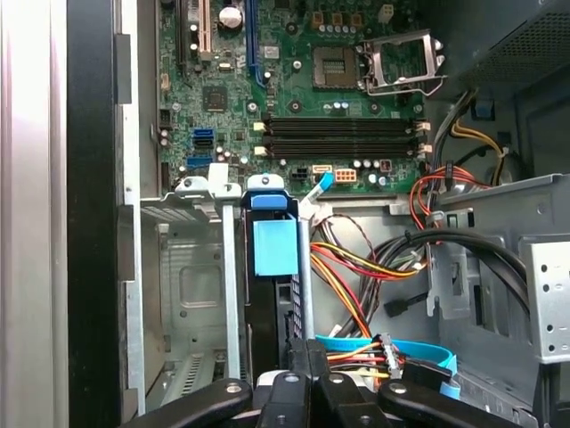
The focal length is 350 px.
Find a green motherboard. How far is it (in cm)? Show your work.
Position in the image: (212, 93)
Edge pixels: (159, 97), (421, 97)
Size in pixels = 421 - 159 = 262 px
True size ≈ 24.0 cm
Distance = focal length · true size / size in pixels = 350 · 24.0 / 262 = 32.1 cm
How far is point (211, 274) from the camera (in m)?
0.312
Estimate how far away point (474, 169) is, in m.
0.348
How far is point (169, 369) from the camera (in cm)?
28.7
